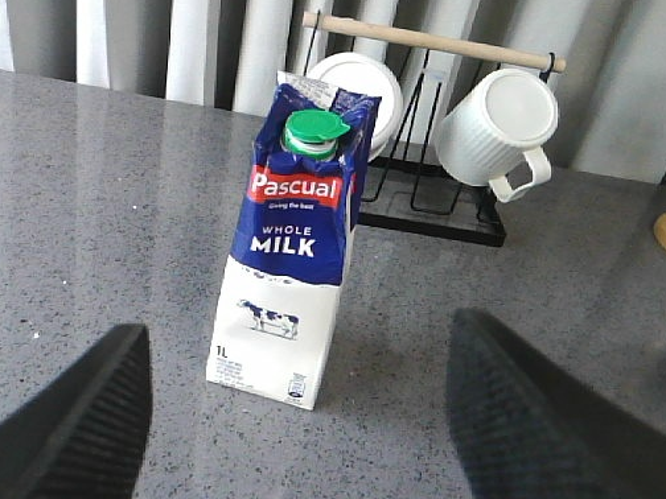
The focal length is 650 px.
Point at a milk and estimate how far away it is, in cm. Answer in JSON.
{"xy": [287, 258], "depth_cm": 36.5}
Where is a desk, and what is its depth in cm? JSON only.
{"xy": [50, 211], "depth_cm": 56.3}
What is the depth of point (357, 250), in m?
0.600
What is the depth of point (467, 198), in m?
0.710
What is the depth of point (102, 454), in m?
0.089
